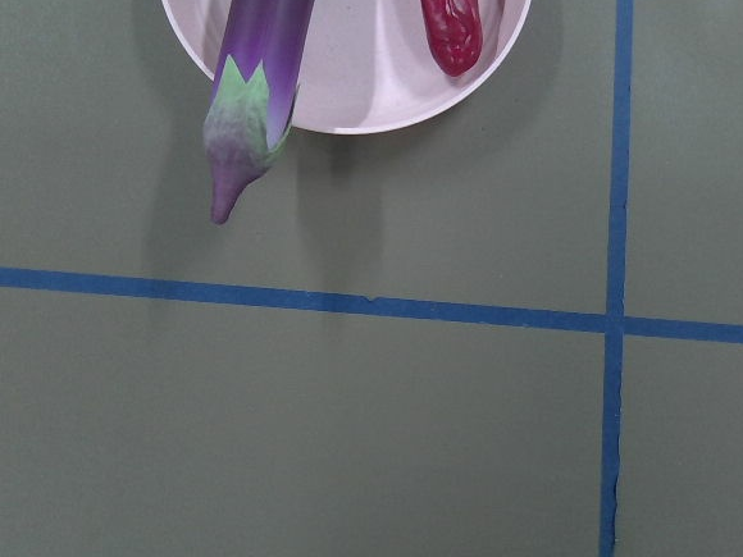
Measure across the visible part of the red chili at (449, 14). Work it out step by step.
Physical span ≈ 2.8 cm
Edges: (425, 15), (478, 13)
Span in the image = sqrt((478 - 425)^2 + (15 - 13)^2) = 53 px
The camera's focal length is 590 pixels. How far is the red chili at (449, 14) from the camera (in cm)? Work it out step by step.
Depth = focal length * physical span / span in the image = 590 * 2.8 / 53 = 31.2 cm
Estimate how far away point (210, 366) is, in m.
0.31
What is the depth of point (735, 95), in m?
0.34
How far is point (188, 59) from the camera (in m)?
0.33
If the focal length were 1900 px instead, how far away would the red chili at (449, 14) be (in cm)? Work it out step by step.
Depth = focal length * physical span / span in the image = 1900 * 2.8 / 53 = 100.4 cm
